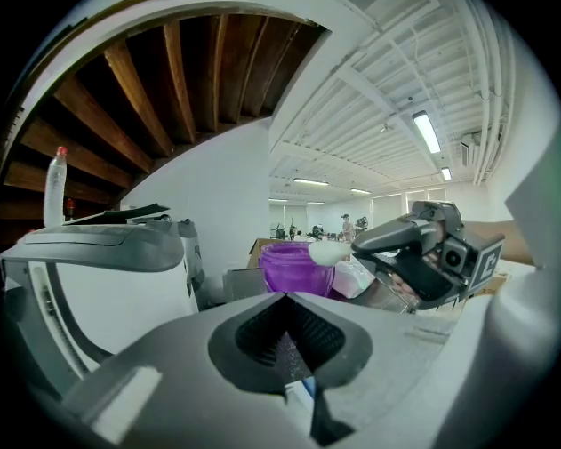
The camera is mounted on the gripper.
Input: Q: distance between the spot at pixel column 167, row 169 and the spot at pixel column 363, row 248? (Unit: millimeters) No need to be exact. Return JSON.
Output: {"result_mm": 1687}
Input: Between the spot at pixel column 215, row 255 and the spot at pixel column 285, row 244, what's the distance? (Unit: millimeters) No need to be exact. Return JSON.
Output: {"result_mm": 1292}
Input: Estimate the camera's range to the spot at pixel column 209, row 190. (Unit: millimeters) No need to be exact. Return JSON.
Output: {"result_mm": 1317}
Input: So is the spot at pixel column 285, row 244 further from the camera than 200 mm, would you say? Return JSON.
Output: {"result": true}
Input: Using depth, how far is the spot at pixel column 371, row 256 from the spot at pixel column 209, row 190? (Unit: millimeters) No need to be exact. Return JSON.
Output: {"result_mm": 1517}
Input: Is the spot at pixel column 371, row 256 further back in the scene than the spot at pixel column 167, row 169? Return JSON.
Output: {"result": false}
Input: How far is the spot at pixel column 220, row 246 from me, looking through this camera? (Unit: millimeters) No need to be exact. Return JSON.
Output: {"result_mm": 1410}
